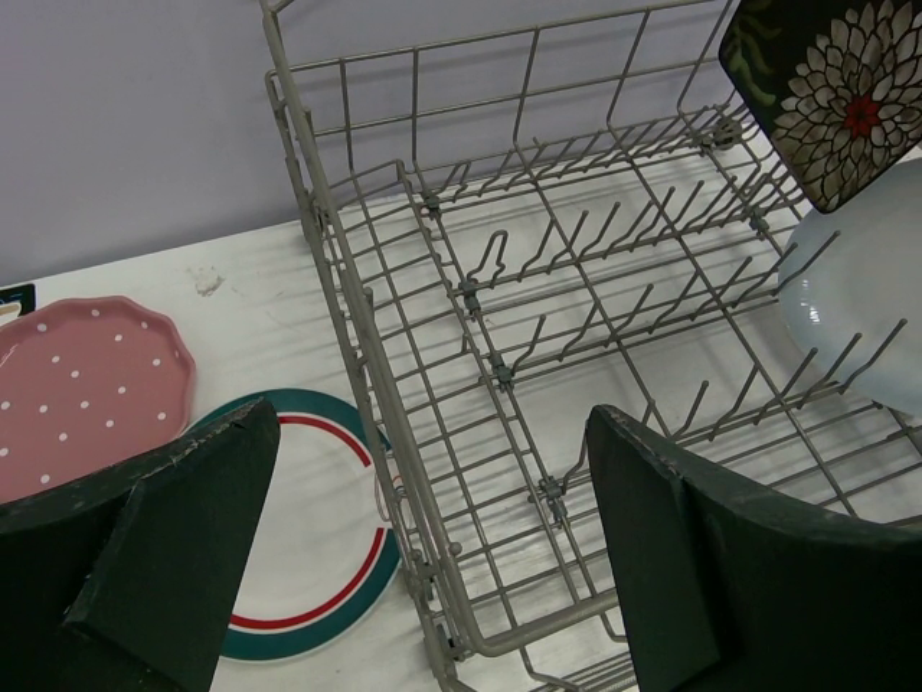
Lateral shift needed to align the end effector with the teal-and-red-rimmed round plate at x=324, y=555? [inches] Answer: 3.5 inches left
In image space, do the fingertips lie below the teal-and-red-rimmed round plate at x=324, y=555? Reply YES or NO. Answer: NO
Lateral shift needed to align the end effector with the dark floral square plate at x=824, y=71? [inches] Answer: 11.0 inches right
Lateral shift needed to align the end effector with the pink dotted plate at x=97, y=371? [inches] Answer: 11.6 inches left
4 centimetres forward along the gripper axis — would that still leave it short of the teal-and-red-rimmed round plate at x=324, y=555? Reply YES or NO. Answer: YES
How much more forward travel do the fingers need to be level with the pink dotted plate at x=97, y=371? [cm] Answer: 20.4 centimetres
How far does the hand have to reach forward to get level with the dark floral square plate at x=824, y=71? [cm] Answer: 34.0 centimetres
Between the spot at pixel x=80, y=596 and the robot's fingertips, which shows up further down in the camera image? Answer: the spot at pixel x=80, y=596
